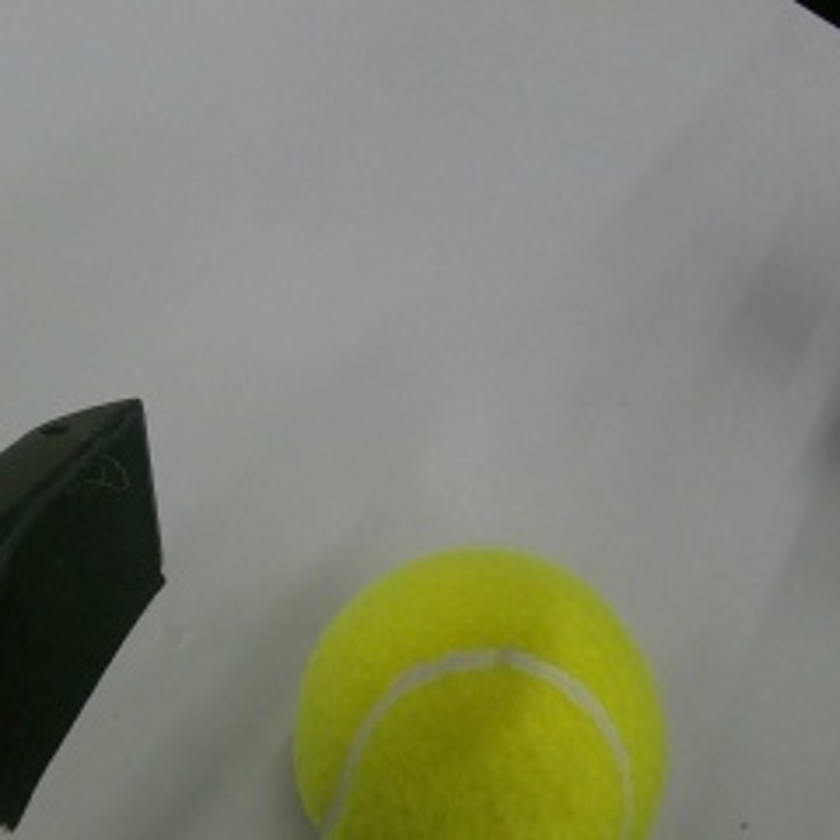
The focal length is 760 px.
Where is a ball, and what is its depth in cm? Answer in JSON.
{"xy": [481, 698], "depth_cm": 11.3}
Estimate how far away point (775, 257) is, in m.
0.274
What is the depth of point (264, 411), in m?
0.196
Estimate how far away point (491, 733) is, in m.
0.111
